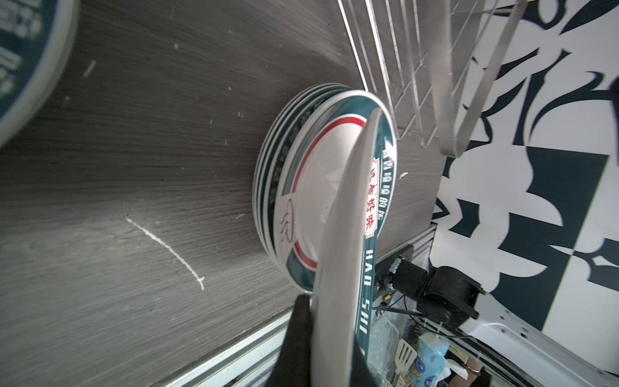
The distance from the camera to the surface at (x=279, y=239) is 154mm.
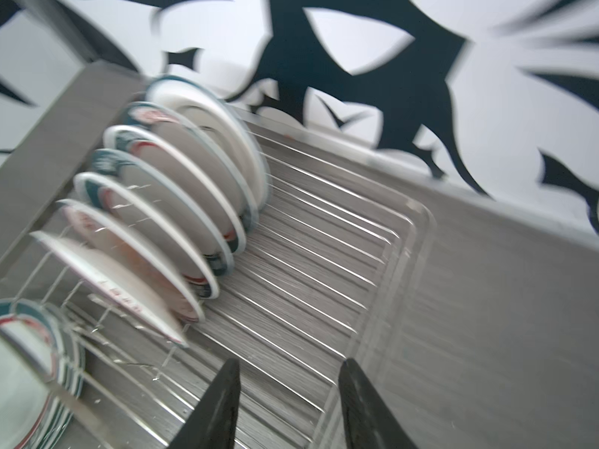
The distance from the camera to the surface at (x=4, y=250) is 397mm.
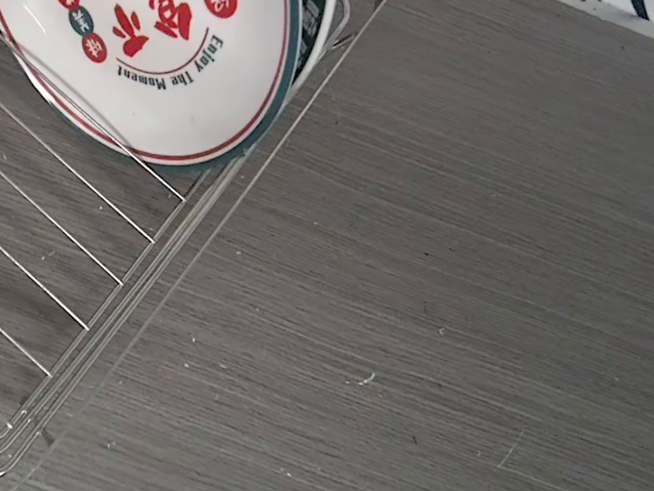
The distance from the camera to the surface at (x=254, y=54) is 284mm.
